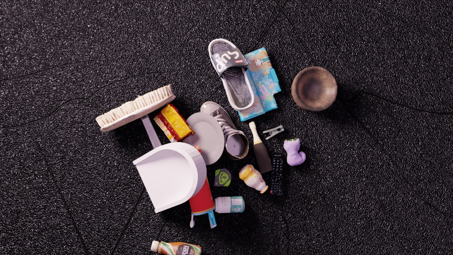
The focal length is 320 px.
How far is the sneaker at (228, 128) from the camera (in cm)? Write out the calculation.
Edge pixels: (207, 101), (244, 157)
Actual size across the line of sight: about 22.8 cm
Size in pixels = sqrt((244 - 207)^2 + (157 - 101)^2) = 67 px
Depth = focal length * actual size / size in pixels = 320 * 22.8 / 67 = 108.9 cm
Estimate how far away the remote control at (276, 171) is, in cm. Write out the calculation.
Edge pixels: (277, 153), (276, 195)
Actual size across the line of sight: about 15.1 cm
Size in pixels = sqrt((277 - 276)^2 + (195 - 153)^2) = 42 px
Depth = focal length * actual size / size in pixels = 320 * 15.1 / 42 = 115.0 cm
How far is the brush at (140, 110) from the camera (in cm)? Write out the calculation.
Edge pixels: (99, 125), (172, 92)
Actual size across the line of sight: about 26.7 cm
Size in pixels = sqrt((172 - 99)^2 + (125 - 92)^2) = 80 px
Depth = focal length * actual size / size in pixels = 320 * 26.7 / 80 = 106.8 cm
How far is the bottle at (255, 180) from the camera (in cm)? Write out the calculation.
Edge pixels: (242, 167), (266, 190)
Actual size across the line of sight: about 11.5 cm
Size in pixels = sqrt((266 - 242)^2 + (190 - 167)^2) = 33 px
Depth = focal length * actual size / size in pixels = 320 * 11.5 / 33 = 111.5 cm
